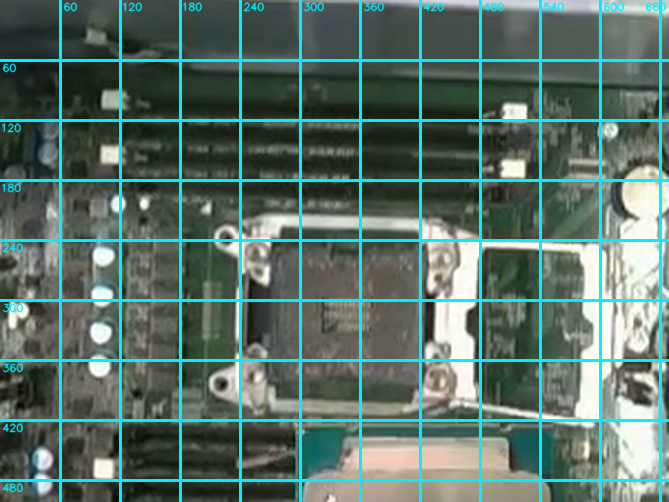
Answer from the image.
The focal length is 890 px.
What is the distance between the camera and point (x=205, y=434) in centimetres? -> About 33.9 centimetres.
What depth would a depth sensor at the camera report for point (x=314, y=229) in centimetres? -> It's roughly 33.8 centimetres from the lens.
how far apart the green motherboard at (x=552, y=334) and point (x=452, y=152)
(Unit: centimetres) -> Somewhere around 8.0 centimetres.
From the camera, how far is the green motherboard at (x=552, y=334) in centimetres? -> Its depth is about 34.0 centimetres.
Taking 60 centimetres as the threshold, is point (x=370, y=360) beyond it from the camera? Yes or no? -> No.
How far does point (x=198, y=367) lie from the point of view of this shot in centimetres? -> Approximately 34.1 centimetres.
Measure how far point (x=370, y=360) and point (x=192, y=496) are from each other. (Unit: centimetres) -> That's roughly 8.4 centimetres.
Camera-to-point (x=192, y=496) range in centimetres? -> I'd estimate 34.0 centimetres.
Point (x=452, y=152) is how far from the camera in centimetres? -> Its depth is about 33.7 centimetres.
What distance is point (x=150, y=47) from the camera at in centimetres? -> Approximately 30.9 centimetres.
